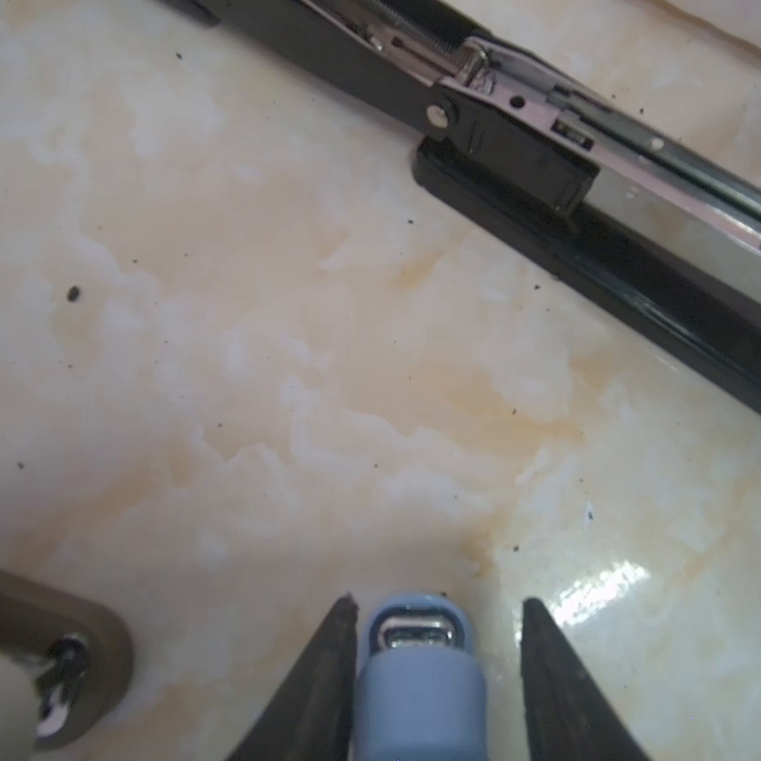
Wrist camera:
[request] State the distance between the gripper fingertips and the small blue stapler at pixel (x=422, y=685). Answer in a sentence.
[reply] The fingertips are 0.7in from the small blue stapler at pixel (x=422, y=685).
